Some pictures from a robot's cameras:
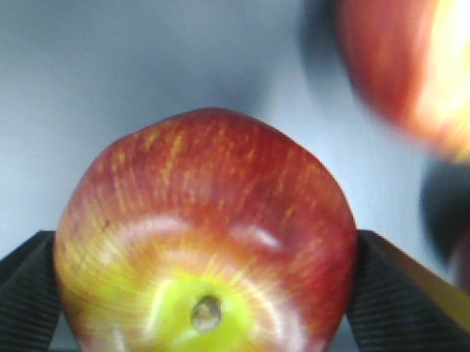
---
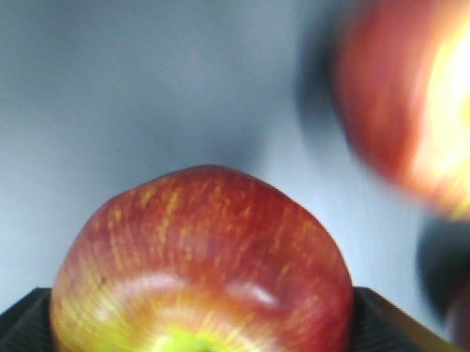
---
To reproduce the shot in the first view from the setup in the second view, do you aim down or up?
down
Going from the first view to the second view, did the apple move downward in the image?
yes
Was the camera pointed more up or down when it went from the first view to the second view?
up
